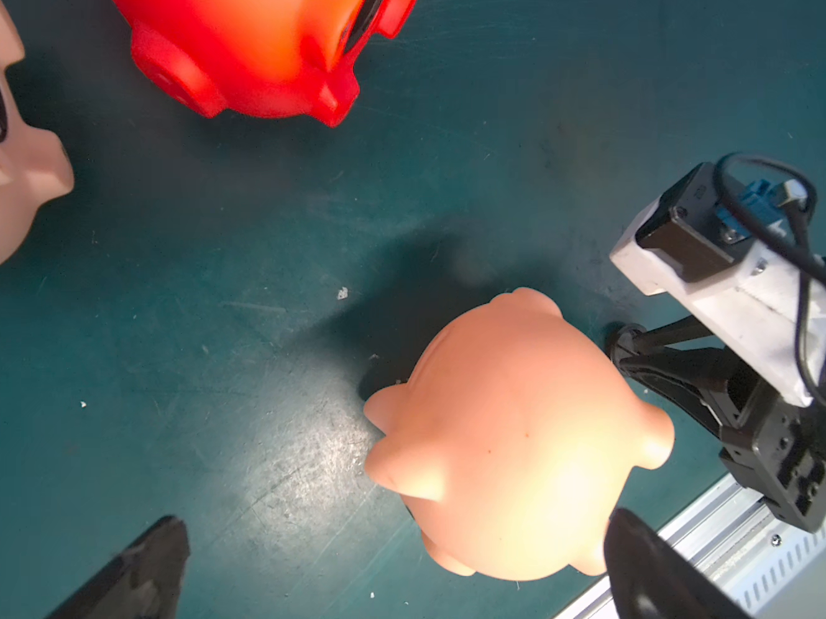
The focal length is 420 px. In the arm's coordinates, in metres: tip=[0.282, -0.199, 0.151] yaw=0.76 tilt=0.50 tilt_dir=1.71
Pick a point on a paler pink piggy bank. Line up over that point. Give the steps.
Paler pink piggy bank: pixel (517, 425)
Spot straight below the gripper: (317, 346)
Gap right in the picture ~ 0.056 m
Gap up in the picture ~ -0.006 m
Picture right, in the arm's axes = (cos(yaw), sin(yaw)) = (cos(0.76), sin(0.76)) = (0.725, 0.689)
Picture up, in the arm's axes = (-sin(yaw), cos(yaw)) = (-0.689, 0.725)
Move = gap right * picture right + gap up * picture up = 0.056 * (0.725, 0.689) + (-0.006) * (-0.689, 0.725) = (0.045, 0.034) m
New position = tip + move = (0.282, -0.199) + (0.045, 0.034) = (0.327, -0.165) m
Length of the move = sqrt(0.045**2 + 0.034**2) = 0.056 m
Lined up before the move (within 0.02 m)? 0.056 >= 0.02, so no
